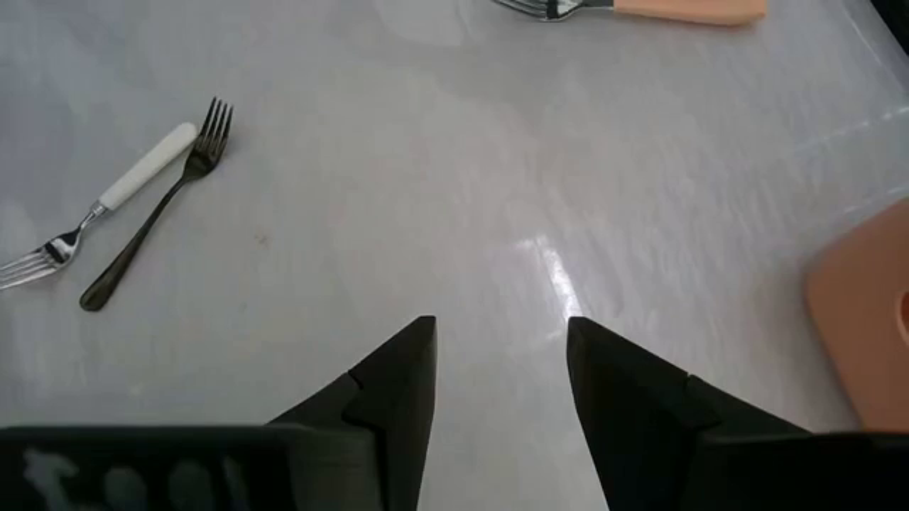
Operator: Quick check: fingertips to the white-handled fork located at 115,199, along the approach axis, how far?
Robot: about 23.0 centimetres
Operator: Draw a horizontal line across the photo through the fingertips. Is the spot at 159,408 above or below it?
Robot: below
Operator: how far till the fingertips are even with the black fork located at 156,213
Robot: about 22.7 centimetres
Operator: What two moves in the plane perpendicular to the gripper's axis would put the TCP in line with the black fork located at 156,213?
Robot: 23.1 centimetres left; 2.9 centimetres down
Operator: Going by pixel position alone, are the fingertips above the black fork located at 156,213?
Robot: no
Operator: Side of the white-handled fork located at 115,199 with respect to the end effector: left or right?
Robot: left
